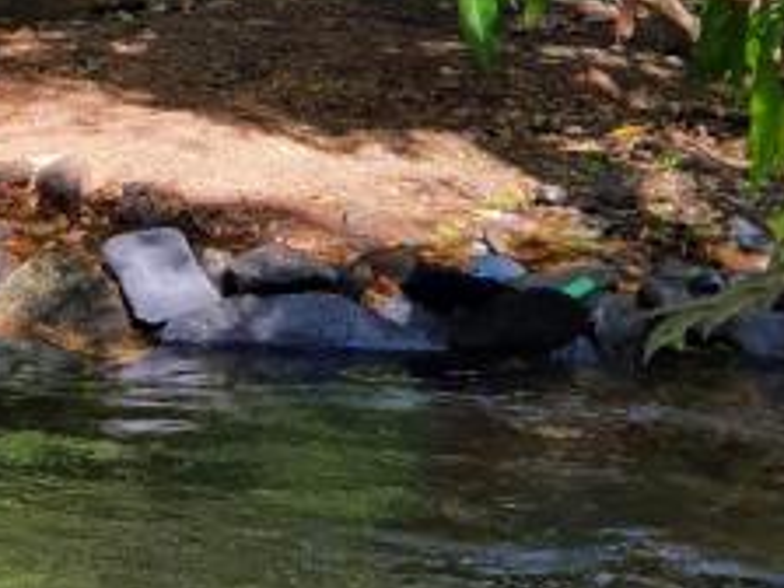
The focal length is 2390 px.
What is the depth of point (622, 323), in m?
7.793
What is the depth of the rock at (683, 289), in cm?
808.2
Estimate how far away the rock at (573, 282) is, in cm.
817.2
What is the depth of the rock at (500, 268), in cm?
826.6
